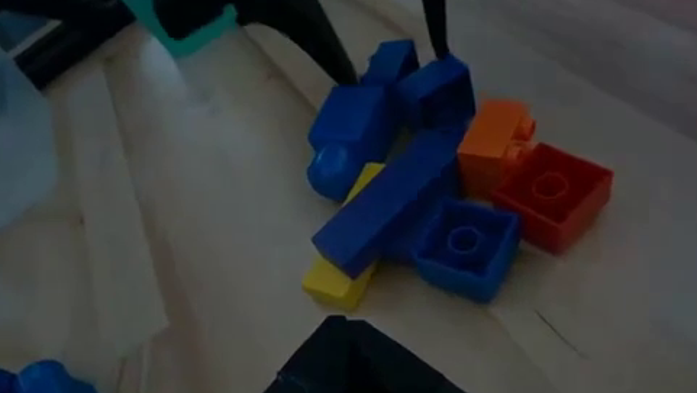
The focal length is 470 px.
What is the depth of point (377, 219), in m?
0.203
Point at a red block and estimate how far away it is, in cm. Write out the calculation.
Pixel: (557, 189)
Endpoints: (522, 229), (585, 161)
Apparent span = sqrt((585 - 522)**2 + (229 - 161)**2) = 93 px
True span ~ 3.5 cm
Depth = focal length * true span / apparent span = 470 * 3.5 / 93 = 17.7 cm
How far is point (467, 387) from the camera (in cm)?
18.0
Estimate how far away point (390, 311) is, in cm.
21.0
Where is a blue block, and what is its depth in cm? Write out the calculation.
Pixel: (467, 247)
Endpoints: (426, 231), (510, 263)
Apparent span = sqrt((510 - 426)**2 + (263 - 231)**2) = 90 px
True span ~ 3.5 cm
Depth = focal length * true span / apparent span = 470 * 3.5 / 90 = 18.3 cm
